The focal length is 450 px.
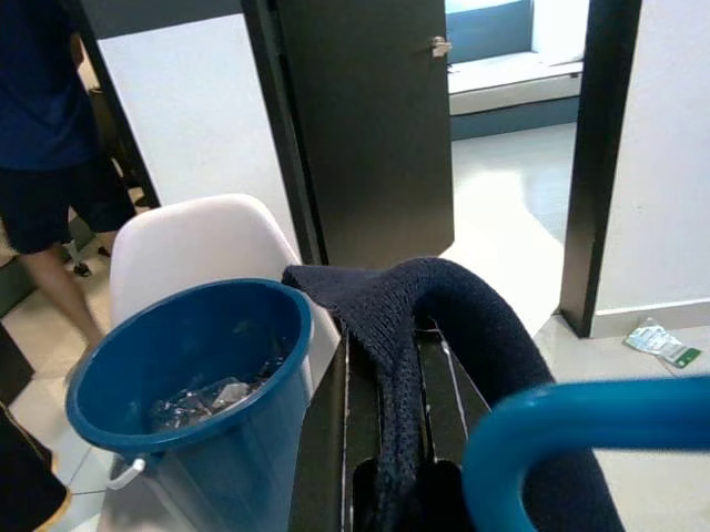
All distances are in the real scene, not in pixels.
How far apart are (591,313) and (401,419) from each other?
146.9 cm

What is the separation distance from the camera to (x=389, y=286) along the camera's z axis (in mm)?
90

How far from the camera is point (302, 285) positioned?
0.124 m

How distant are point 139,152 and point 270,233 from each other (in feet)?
1.825

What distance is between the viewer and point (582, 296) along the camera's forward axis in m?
1.344

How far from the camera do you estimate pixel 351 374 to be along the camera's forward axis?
0.245 ft

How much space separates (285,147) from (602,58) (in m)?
0.801

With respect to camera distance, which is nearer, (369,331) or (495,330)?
(369,331)

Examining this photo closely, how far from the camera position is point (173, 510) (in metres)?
0.546

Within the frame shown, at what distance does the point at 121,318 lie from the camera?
2.412ft

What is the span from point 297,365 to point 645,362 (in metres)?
1.188

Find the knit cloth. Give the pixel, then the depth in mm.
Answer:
[444, 311], 102 mm

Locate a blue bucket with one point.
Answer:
(201, 467)

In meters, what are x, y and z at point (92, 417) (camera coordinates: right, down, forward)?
(-0.306, 0.179, 0.520)

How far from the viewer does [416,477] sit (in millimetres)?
63

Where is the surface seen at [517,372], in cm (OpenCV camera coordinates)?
(3.8, 2.6, 10.6)

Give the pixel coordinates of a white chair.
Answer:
[190, 237]

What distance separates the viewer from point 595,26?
1079mm

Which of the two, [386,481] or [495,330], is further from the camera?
[495,330]

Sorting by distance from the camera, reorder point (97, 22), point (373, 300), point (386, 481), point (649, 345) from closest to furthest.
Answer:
point (386, 481), point (373, 300), point (97, 22), point (649, 345)
